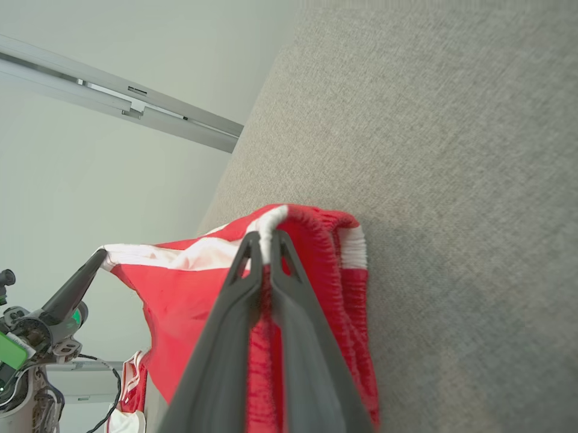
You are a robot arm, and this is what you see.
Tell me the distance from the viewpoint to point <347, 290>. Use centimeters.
14.3 centimeters
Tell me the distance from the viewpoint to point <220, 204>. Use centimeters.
33.5 centimeters
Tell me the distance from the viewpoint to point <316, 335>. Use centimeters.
6.4 centimeters
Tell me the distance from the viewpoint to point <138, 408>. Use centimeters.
44.7 centimeters
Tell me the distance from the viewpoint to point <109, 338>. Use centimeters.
94.8 centimeters
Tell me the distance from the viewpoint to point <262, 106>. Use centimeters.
29.4 centimeters
